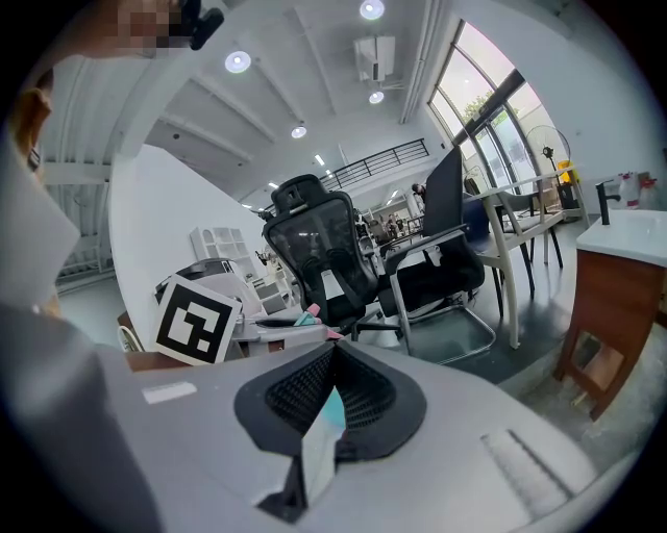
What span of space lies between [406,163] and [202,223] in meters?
5.71

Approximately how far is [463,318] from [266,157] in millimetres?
6952

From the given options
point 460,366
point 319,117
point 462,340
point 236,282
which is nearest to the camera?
point 460,366

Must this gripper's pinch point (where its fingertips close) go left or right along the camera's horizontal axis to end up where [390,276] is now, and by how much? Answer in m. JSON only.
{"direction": "right", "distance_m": 0.212}

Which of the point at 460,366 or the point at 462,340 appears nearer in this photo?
the point at 460,366

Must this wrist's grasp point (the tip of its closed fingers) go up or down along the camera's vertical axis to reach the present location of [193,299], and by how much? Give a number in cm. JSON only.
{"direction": "up", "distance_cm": 2.6}

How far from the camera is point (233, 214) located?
122.97 inches

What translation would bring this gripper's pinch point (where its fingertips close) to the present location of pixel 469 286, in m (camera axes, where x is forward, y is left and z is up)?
(0.425, -0.557, -0.044)

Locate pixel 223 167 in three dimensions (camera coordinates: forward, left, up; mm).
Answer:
(4771, 4362, 3748)

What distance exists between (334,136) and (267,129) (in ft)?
7.71

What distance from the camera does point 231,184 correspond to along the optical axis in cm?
542.3

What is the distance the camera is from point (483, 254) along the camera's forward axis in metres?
0.63

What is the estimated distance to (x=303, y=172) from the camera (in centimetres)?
545.7

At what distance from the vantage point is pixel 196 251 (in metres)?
2.02

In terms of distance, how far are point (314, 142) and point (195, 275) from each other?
5.94 meters

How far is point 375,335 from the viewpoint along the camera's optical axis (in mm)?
1153

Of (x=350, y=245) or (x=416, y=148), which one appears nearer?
(x=350, y=245)

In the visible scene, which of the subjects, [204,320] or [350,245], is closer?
[204,320]

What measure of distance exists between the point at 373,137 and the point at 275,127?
3433 mm

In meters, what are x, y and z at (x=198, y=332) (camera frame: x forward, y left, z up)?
(0.088, 0.101, -0.051)

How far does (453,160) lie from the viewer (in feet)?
1.60

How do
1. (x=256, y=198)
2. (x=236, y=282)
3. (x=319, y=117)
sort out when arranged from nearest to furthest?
(x=236, y=282) < (x=319, y=117) < (x=256, y=198)

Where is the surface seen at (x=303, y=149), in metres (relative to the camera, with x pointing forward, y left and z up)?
(4.955, 1.177, 4.176)

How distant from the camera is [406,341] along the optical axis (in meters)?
0.62

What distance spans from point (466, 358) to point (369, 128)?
21.132ft

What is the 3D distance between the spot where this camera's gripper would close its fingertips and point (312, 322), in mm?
103

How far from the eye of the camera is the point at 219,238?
93.28 inches
